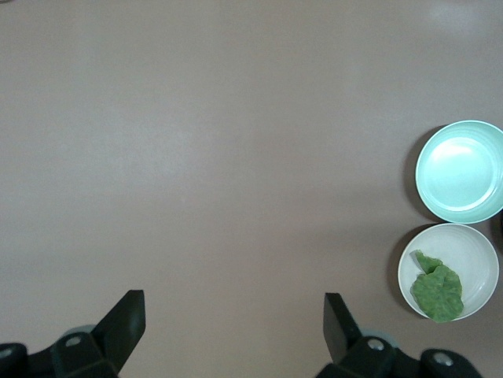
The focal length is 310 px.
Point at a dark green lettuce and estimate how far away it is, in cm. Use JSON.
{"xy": [438, 289], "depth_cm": 60.6}
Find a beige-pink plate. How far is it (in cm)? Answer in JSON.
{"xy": [472, 245], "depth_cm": 60.1}
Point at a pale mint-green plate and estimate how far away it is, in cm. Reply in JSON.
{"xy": [460, 170], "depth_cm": 59.3}
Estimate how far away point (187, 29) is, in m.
0.58
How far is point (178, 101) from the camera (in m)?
0.59
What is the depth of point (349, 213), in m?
0.61
